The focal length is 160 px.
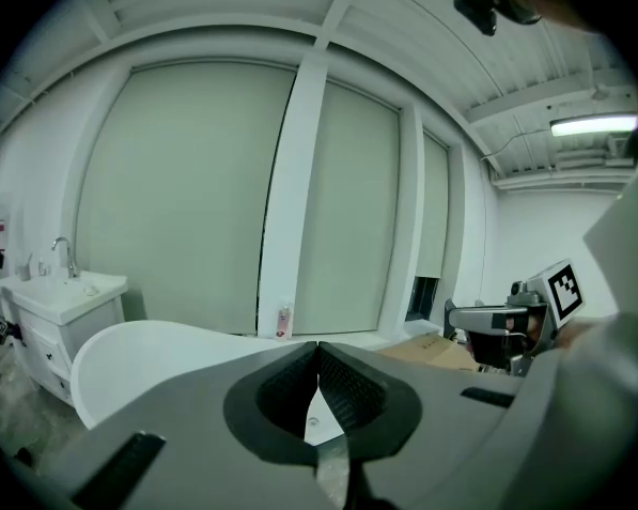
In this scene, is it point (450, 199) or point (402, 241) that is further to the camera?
point (450, 199)

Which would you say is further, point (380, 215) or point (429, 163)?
point (429, 163)

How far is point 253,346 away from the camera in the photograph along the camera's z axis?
81.4cm

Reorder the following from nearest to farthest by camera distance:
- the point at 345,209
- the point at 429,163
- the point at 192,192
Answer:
the point at 192,192 → the point at 345,209 → the point at 429,163

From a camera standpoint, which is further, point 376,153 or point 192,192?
point 376,153

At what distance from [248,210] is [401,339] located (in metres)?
1.591

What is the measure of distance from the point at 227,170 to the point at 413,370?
1.188 metres

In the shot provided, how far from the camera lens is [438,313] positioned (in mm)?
1600

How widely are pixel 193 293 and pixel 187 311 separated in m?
0.145

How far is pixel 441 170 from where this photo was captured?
4.995 ft

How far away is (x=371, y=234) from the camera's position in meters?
1.252

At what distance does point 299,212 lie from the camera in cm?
88.7

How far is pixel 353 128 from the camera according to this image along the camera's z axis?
111.9 cm

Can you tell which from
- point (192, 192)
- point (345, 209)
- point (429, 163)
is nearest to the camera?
point (192, 192)

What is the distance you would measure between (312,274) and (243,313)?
55.2 cm

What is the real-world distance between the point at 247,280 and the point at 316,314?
1.850ft

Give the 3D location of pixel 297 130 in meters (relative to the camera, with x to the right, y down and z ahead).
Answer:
(-0.124, -0.750, 0.835)

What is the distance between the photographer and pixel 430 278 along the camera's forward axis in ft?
5.744

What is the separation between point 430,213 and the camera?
147.9cm

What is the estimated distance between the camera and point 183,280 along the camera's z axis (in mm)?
839

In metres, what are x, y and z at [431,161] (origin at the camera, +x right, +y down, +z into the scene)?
(1.239, -1.035, 1.448)

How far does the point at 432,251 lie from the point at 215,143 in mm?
2137

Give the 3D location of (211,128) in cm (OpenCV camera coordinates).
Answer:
(-71.6, -85.7, 80.1)
